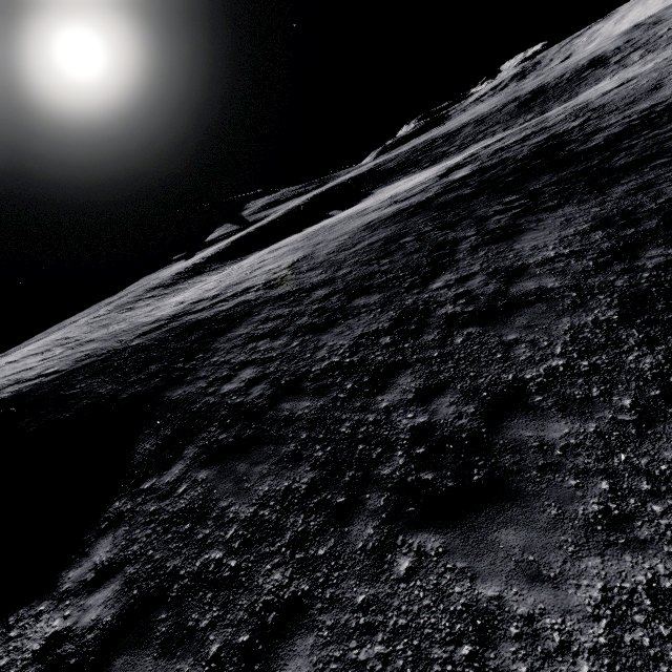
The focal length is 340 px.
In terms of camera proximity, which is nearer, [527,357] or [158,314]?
[527,357]

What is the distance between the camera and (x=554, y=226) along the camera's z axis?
923 cm

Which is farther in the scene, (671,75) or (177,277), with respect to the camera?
(177,277)

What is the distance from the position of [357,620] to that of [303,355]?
5.38 meters

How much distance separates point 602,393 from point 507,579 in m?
2.83

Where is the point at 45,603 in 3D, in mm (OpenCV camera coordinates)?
(-4503, 4144, 5211)

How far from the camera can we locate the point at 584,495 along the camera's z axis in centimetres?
369

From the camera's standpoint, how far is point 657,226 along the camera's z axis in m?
7.51

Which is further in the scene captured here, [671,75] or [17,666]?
[671,75]

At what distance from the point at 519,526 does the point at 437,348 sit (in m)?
3.49

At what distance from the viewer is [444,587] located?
11.4ft

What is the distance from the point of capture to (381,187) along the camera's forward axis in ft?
113

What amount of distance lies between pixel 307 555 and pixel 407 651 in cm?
151

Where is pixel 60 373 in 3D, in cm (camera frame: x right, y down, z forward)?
(-1015, 137, 1238)

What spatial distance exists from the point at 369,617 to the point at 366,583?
31 centimetres

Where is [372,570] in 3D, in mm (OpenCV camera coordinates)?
(415, 2687, 3848)

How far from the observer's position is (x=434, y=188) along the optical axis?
1780cm

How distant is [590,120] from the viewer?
55.5 feet

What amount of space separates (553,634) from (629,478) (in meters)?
1.83

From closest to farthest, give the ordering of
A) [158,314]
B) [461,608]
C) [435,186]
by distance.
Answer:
[461,608], [158,314], [435,186]

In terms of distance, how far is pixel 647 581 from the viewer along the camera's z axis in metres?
2.98

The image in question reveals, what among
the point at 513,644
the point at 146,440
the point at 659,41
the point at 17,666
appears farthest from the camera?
the point at 659,41

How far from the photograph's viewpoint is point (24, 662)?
4445 mm
